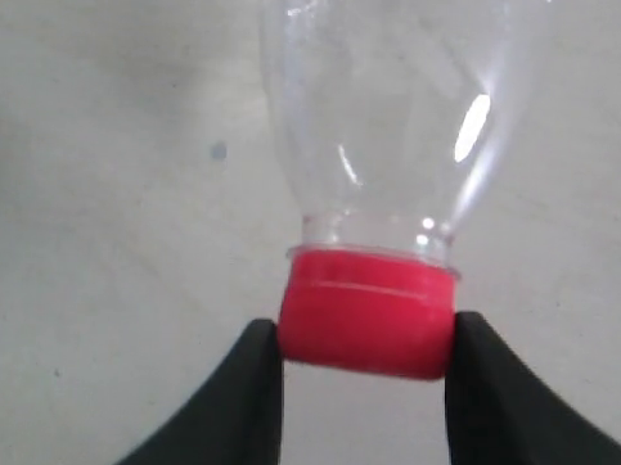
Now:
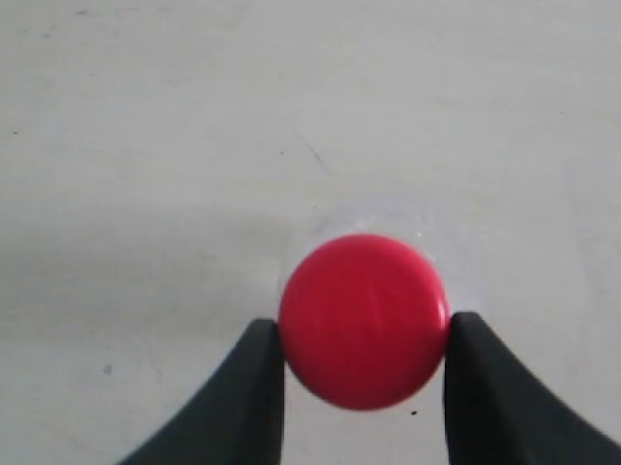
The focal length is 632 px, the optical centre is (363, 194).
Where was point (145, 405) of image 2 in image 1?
[279, 227]
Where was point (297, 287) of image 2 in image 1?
moved
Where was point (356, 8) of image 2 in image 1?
out of view
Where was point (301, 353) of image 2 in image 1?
moved
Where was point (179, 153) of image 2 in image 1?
out of view
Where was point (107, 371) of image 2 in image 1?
[221, 148]
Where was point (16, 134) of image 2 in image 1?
out of view
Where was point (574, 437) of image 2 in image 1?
on the gripper
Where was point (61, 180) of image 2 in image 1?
out of view
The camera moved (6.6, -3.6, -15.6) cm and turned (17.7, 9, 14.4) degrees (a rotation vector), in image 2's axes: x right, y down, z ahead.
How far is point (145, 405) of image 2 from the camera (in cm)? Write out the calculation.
In image 1: (279, 227)
Lens distortion: small
Without the rotation = (279, 227) rotated by (-17.7, -9, -14.4) degrees = (204, 472)
Disparity in y = 472 - 405 = 67 px
Pixels from centre = 472 - 194 = 278 px
Depth = (focal length * move down - pixels from centre * move ahead) / disparity = (632 * (-3.6) - 278 * (-15.6)) / 67 = (-2275.2 - (-4336.8)) / 67 = 2061.6 / 67 = 30.8 cm
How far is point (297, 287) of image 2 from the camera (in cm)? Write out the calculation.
In image 1: it moved, so can't triangulate
Depth by eye ~ 11.3 cm
